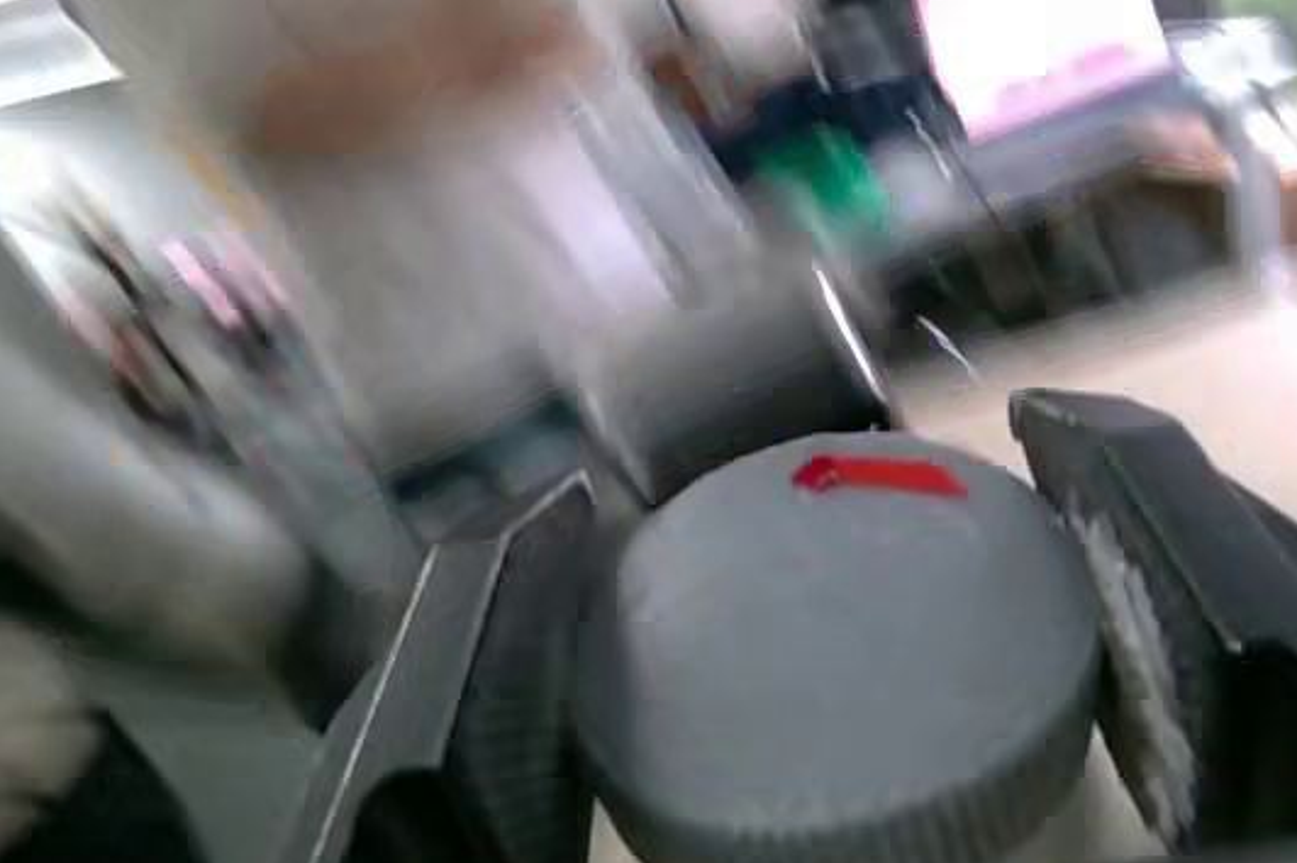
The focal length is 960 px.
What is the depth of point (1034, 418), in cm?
9.5
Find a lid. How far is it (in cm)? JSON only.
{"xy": [837, 661], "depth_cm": 7.7}
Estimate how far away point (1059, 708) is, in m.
0.071
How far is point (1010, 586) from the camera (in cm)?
7.8
